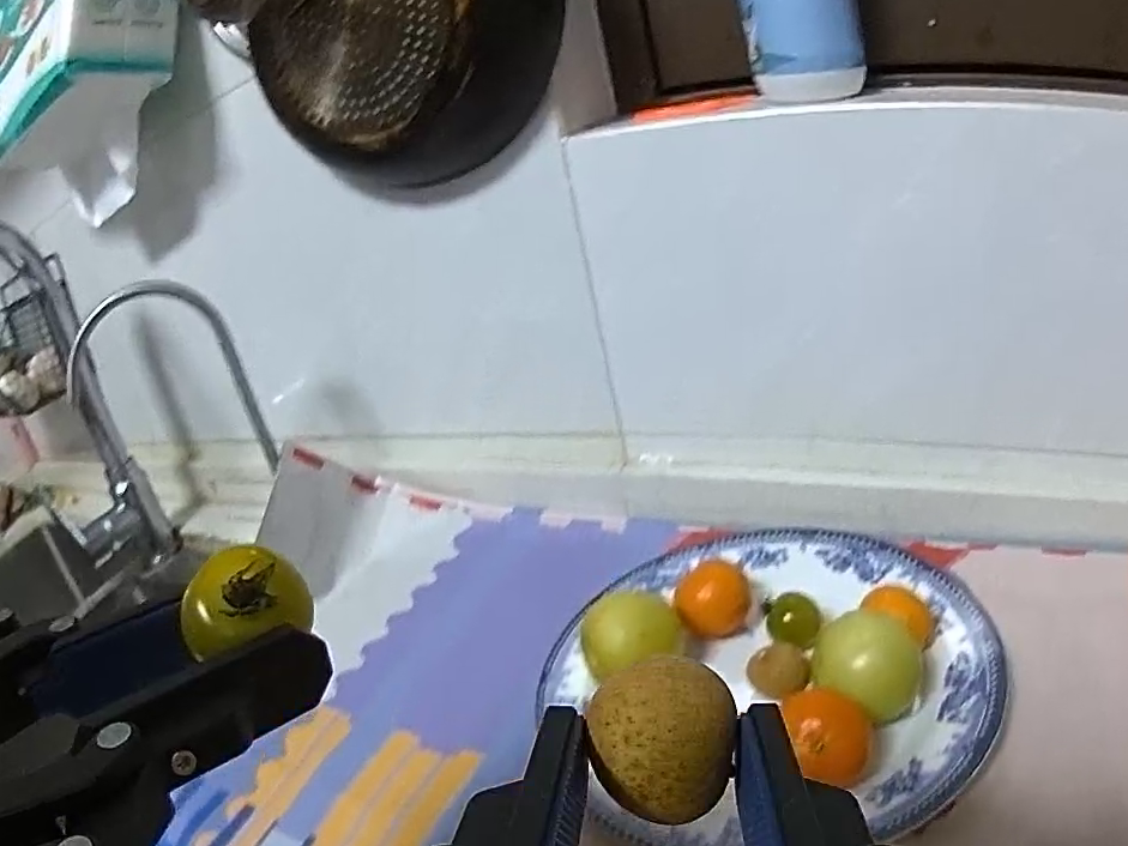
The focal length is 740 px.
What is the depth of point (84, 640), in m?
0.120
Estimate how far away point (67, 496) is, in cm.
78.5
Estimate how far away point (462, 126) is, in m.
0.344
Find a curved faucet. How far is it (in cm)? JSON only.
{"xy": [133, 517], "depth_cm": 57.2}
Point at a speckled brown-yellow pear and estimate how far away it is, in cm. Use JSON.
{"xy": [659, 717], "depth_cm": 10.8}
